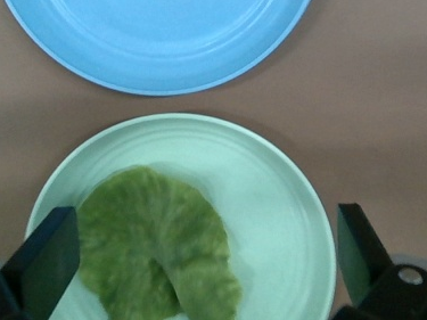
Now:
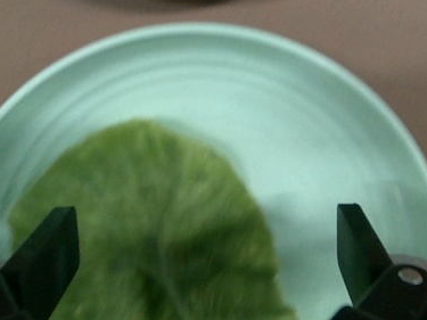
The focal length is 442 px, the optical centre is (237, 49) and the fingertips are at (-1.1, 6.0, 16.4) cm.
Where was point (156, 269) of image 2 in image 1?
[156, 254]
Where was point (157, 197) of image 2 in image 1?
[156, 212]
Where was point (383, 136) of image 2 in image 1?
[297, 184]
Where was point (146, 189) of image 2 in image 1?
[149, 207]
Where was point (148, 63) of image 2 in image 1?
[148, 131]
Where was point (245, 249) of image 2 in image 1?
[210, 243]
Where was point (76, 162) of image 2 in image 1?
[106, 190]
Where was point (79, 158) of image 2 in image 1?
[108, 188]
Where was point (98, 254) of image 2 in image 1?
[121, 245]
